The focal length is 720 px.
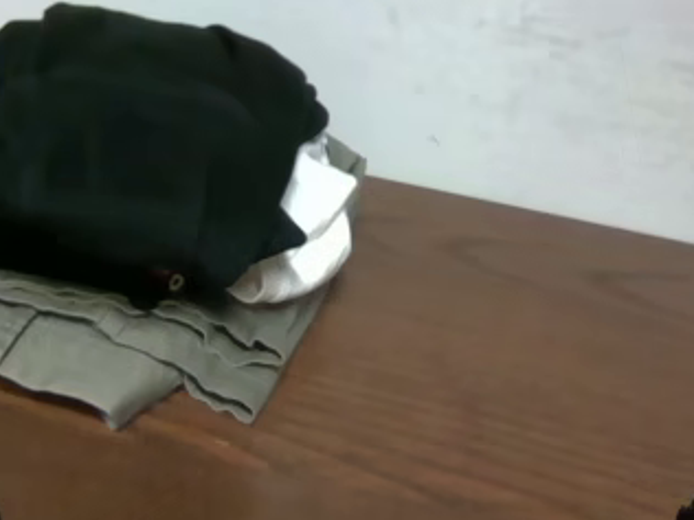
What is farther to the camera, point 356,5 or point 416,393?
point 356,5

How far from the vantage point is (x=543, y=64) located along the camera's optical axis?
1.819 feet

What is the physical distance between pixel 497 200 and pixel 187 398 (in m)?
0.357

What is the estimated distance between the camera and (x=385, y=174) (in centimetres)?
61.0

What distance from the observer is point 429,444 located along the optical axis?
0.348m

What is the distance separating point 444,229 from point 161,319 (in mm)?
273

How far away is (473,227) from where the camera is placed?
56.5 cm

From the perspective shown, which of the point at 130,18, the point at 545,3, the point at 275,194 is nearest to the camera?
the point at 275,194

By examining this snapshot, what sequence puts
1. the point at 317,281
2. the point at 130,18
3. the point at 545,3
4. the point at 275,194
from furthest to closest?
the point at 545,3 → the point at 130,18 → the point at 317,281 → the point at 275,194

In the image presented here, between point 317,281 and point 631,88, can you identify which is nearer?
point 317,281

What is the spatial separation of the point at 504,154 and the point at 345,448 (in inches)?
13.25

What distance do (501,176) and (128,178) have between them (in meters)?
0.353

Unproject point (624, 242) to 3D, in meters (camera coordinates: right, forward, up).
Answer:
(0.230, 0.592, 0.014)

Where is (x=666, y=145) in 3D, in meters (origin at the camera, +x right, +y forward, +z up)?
(0.257, 0.575, 0.092)

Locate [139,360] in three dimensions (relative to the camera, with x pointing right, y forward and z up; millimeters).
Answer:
(-96, 327, -47)

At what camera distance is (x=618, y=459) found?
36.3 centimetres

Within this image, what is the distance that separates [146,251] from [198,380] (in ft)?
0.213

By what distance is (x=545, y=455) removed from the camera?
1.169ft

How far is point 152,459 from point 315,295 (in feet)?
0.483

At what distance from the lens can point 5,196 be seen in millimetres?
327

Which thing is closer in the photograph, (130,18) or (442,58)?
(130,18)

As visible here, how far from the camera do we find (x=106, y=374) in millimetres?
318

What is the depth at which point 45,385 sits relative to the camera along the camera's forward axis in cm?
30.6
